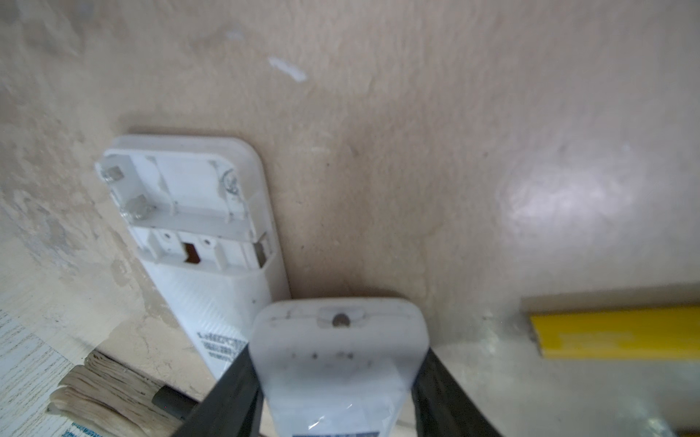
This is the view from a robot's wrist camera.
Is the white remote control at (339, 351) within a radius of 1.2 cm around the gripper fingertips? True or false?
false
